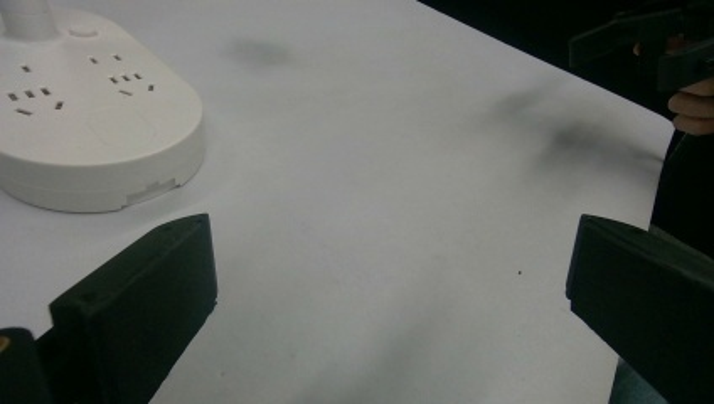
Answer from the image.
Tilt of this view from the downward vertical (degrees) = 47
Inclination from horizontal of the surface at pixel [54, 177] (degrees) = 86
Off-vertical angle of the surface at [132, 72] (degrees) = 89
